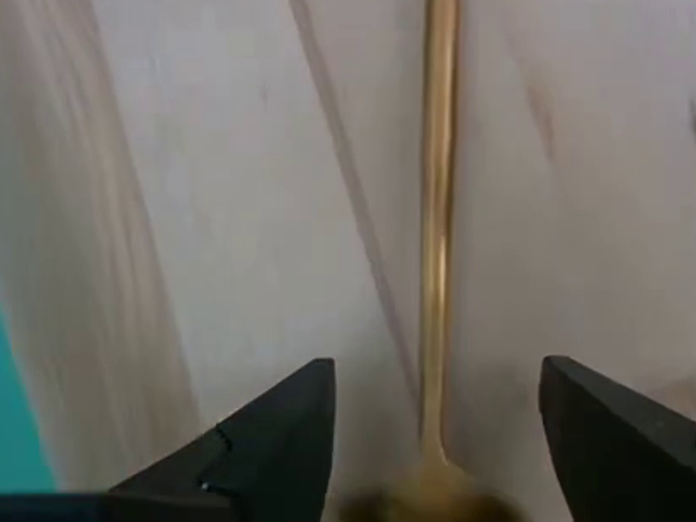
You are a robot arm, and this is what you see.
Question: Please estimate how far the spoon @ <438, 232> lies ahead of the gripper tips along its pointing axis. Reply in plain English.
Answer: About 2.0 cm.

Question: Before grasping the spoon @ <438, 232>, what lateral and vertical alignment move is needed? Reply in plain English.
Answer: The offset is 0.1 cm left and 2.6 cm up.

